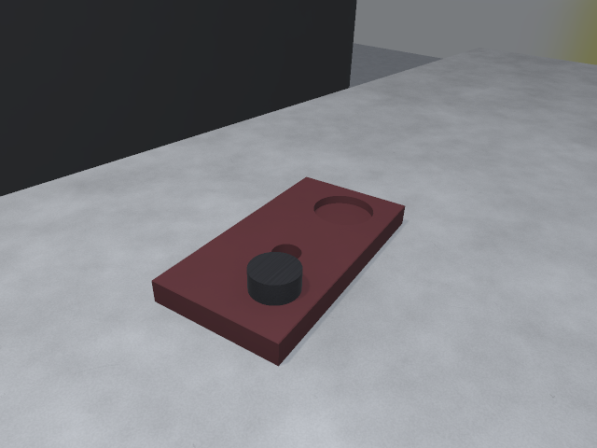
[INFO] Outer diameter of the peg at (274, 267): 3 cm
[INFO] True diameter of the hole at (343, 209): 4 cm
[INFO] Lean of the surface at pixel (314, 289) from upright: 90 degrees
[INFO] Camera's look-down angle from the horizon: 31 degrees
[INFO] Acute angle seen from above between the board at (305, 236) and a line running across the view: 58 degrees
